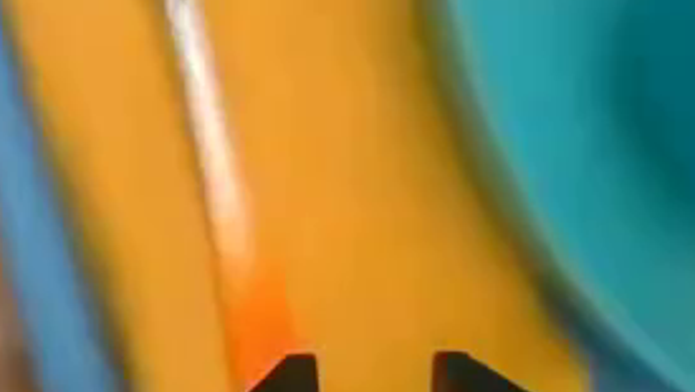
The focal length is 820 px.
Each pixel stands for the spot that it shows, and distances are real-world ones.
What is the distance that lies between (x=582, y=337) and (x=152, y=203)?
125 mm

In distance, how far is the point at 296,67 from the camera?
19.8cm

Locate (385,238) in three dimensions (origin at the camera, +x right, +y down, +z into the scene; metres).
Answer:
(0.009, 0.011, 0.201)

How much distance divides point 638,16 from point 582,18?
0.02 meters

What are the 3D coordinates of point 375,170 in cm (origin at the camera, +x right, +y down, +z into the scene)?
(0.6, -0.6, 20.4)

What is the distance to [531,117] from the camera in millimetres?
229

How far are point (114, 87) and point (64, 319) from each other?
5.0 cm

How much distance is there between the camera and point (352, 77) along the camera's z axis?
20.6 cm

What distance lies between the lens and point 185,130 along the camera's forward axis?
0.18 meters

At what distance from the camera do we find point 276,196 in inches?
7.41

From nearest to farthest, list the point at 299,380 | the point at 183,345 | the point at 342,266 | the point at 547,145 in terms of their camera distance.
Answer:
the point at 299,380 < the point at 183,345 < the point at 342,266 < the point at 547,145

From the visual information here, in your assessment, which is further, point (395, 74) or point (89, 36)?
point (395, 74)

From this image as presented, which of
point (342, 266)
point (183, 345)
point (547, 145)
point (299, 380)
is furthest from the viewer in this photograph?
point (547, 145)

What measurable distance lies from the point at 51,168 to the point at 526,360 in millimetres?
130

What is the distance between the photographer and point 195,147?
17.7 centimetres

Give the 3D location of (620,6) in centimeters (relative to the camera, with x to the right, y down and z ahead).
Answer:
(8.3, -5.8, 25.9)

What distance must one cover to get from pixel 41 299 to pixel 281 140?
0.234ft

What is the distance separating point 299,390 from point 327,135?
11.4 cm

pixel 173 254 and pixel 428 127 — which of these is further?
pixel 428 127

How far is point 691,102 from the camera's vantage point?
0.23 m

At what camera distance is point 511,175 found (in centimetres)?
19.7

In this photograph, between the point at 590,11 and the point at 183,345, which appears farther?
the point at 590,11

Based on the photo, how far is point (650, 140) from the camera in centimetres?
25.0
